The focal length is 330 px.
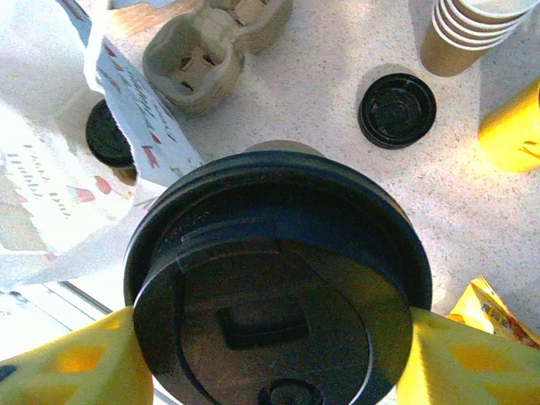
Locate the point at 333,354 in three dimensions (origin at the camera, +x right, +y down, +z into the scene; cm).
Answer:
(1.6, 3.7, 8.2)

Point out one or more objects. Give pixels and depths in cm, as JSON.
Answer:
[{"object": "black lid", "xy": [278, 288], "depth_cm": 7.3}]

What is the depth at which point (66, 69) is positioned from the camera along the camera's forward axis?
0.304 metres

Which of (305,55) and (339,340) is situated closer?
(339,340)

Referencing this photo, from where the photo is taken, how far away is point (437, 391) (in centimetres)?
7.0

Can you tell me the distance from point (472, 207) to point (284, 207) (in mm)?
422

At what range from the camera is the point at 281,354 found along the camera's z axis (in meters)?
0.083

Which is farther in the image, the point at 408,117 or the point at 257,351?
the point at 408,117

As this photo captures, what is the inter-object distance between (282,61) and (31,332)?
20.58 inches

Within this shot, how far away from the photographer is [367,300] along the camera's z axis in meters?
0.073

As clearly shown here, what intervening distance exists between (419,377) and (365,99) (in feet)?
1.241

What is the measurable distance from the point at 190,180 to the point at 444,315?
0.419 m

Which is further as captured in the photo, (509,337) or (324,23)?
(324,23)

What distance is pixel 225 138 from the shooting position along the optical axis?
46.7cm

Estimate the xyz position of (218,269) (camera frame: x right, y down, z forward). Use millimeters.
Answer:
(-11, 14, 71)

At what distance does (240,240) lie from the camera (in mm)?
67

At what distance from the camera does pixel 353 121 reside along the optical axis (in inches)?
17.64

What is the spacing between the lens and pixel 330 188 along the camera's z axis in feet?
0.259
